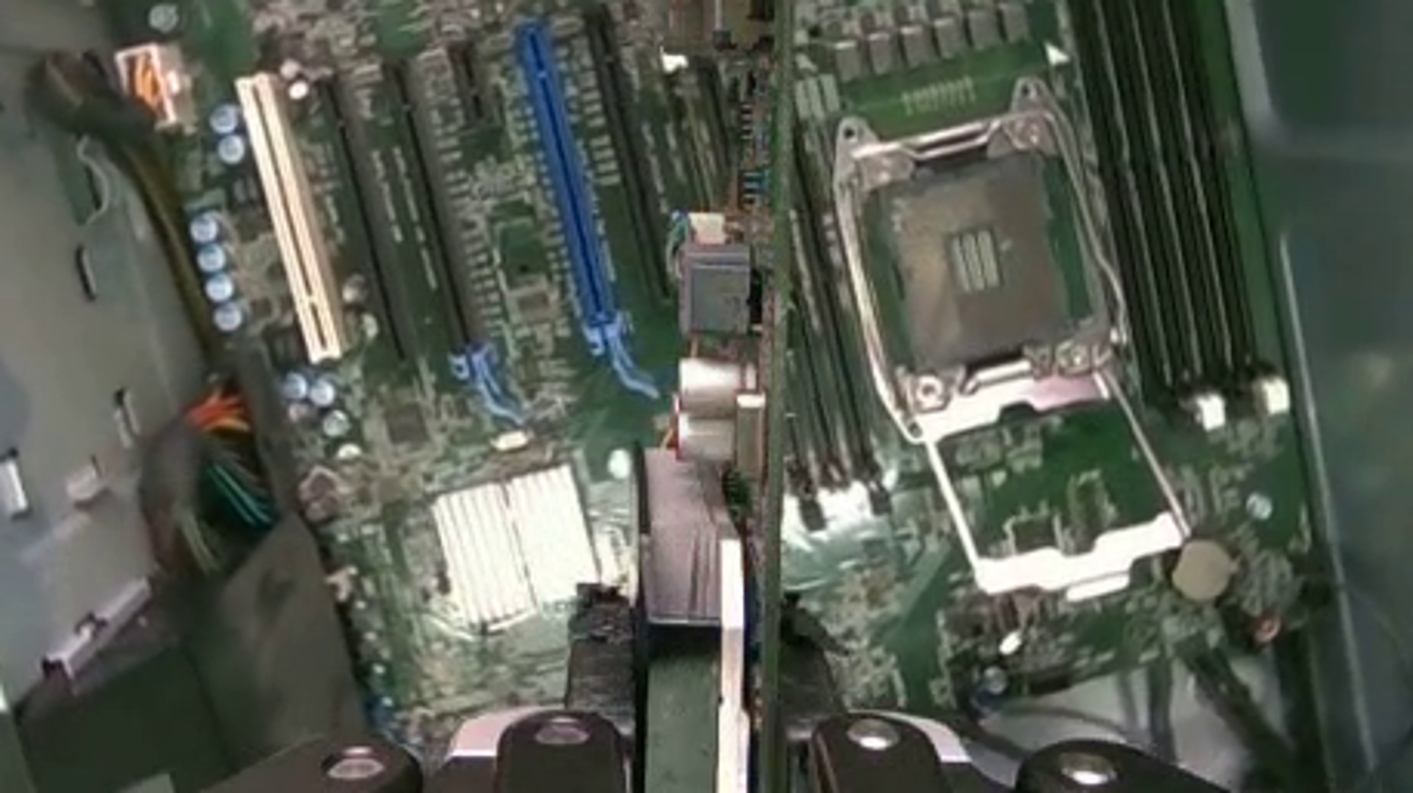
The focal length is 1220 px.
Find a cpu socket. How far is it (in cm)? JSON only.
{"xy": [985, 282], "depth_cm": 37.4}
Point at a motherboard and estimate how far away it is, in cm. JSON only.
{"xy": [442, 149], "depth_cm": 36.7}
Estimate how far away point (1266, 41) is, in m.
0.35
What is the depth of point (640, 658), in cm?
13.1
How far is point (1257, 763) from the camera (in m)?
0.41
